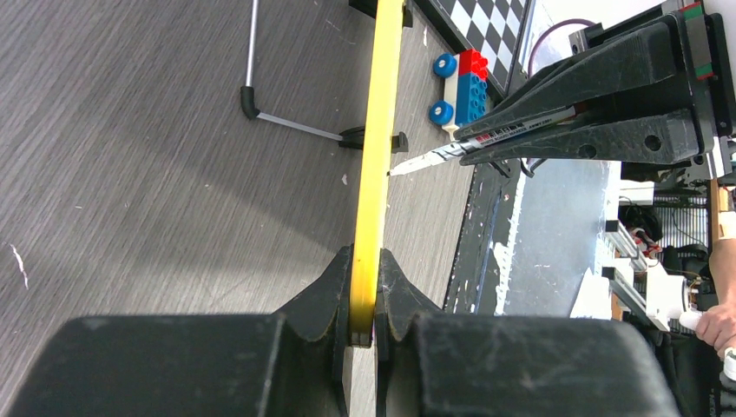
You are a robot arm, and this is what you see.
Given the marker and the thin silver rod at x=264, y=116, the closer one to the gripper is the marker.
